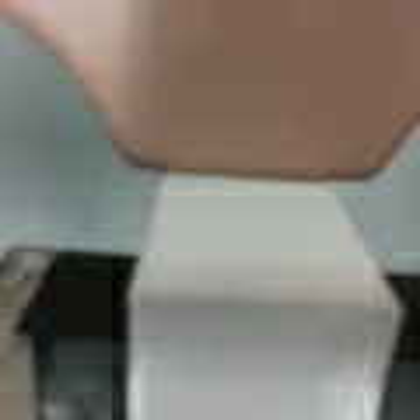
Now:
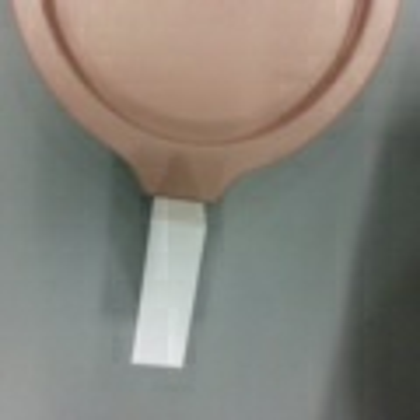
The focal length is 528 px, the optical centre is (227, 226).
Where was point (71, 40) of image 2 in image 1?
out of view
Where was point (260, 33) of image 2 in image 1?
out of view
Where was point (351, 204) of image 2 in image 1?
out of view
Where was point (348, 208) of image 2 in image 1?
out of view
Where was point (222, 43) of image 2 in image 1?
out of view
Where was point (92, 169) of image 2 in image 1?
out of view
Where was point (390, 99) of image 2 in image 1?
out of view
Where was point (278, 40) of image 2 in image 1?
out of view
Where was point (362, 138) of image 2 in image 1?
out of view
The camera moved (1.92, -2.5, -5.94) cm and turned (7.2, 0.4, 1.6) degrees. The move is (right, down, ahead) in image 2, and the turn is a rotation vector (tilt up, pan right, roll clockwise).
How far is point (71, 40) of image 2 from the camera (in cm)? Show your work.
Match in image 1: out of view, so can't triangulate
Depth ≈ 19.6 cm
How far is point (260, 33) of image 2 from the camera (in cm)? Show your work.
Match in image 1: out of view, so can't triangulate
Depth ≈ 19.9 cm
